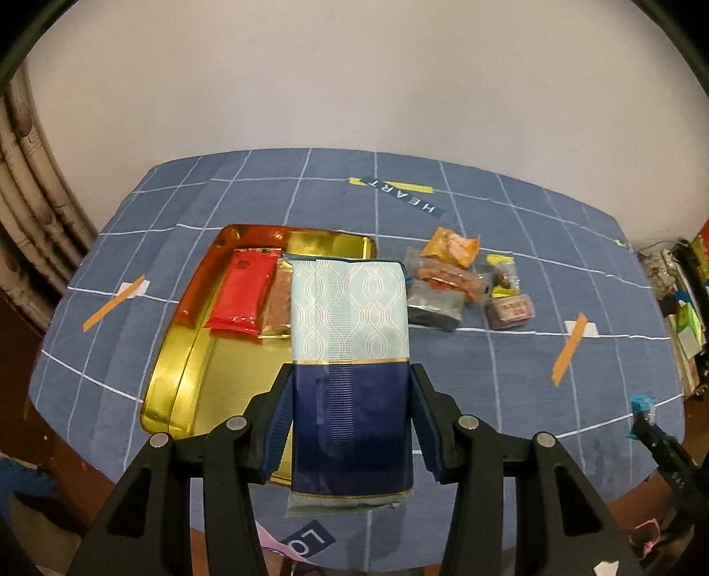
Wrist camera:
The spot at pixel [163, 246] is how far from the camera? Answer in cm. About 31.8 cm.
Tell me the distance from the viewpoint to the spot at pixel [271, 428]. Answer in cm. About 7.4 cm.
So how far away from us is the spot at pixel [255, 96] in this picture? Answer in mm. About 374 mm.
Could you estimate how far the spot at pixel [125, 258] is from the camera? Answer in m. About 0.316 m.
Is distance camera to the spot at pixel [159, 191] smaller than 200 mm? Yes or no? No.
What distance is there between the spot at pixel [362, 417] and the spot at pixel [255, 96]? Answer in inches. About 21.1 in.
